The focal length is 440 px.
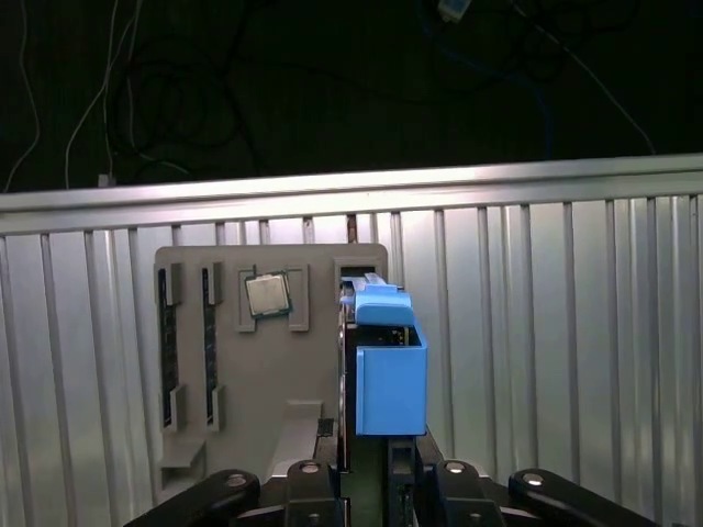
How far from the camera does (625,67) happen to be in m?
1.236

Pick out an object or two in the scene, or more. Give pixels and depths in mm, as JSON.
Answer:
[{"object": "upright disk", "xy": [390, 384], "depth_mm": 119}]

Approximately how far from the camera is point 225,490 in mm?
98

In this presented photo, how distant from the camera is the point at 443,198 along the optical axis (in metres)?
0.396

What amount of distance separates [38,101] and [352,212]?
126.9cm

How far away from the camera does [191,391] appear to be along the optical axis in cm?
38.8

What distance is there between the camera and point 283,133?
121.7cm

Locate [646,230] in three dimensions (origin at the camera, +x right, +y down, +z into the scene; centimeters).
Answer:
(27.5, -3.7, 40.1)

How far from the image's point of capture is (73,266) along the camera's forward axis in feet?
1.288

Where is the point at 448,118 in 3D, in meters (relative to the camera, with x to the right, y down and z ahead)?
(0.276, -0.430, 1.230)

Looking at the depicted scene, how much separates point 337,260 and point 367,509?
0.264 meters

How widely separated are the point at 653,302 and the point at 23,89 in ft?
5.066

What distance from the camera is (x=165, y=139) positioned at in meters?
1.212

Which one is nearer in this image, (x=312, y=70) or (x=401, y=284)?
(x=401, y=284)

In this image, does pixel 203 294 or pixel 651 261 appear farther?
pixel 651 261

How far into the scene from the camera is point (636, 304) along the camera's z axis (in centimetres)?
40.4

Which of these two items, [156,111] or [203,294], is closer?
[203,294]

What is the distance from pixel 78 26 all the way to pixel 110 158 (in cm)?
37.5
